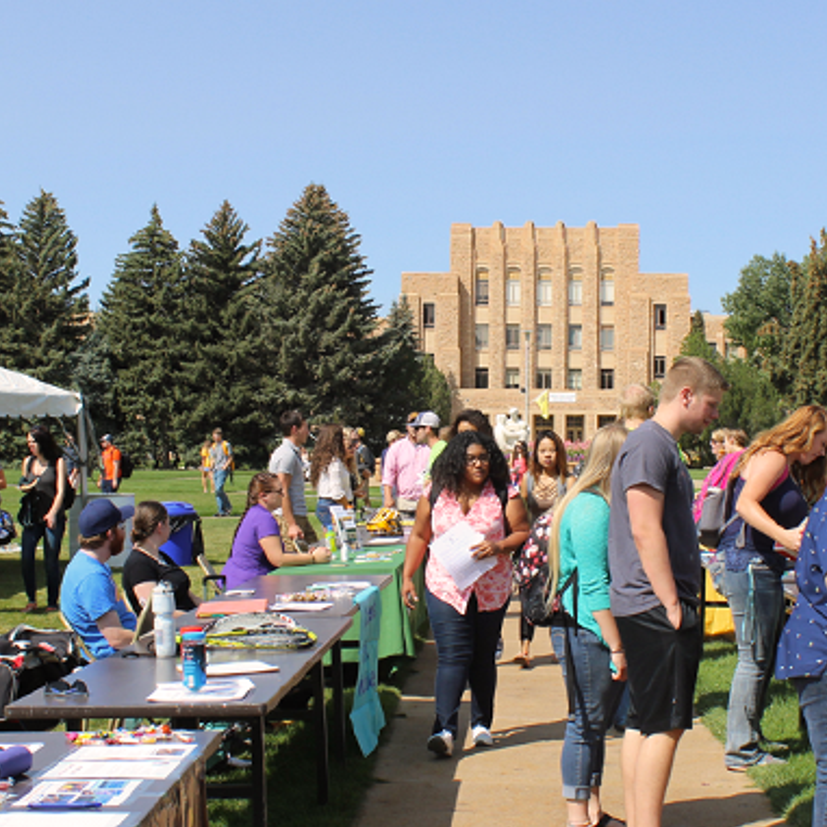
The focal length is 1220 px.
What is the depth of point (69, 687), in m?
4.613
